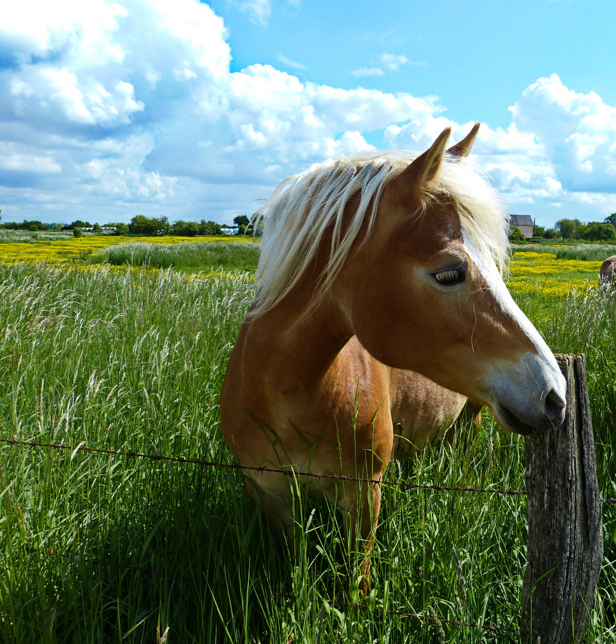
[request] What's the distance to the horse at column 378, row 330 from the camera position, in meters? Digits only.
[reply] 1.19
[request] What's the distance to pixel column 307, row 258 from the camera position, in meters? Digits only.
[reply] 1.26
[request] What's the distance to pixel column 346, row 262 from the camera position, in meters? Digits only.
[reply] 1.23
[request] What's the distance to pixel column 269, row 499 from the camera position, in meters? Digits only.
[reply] 1.58
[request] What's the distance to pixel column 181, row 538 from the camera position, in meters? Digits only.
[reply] 1.46
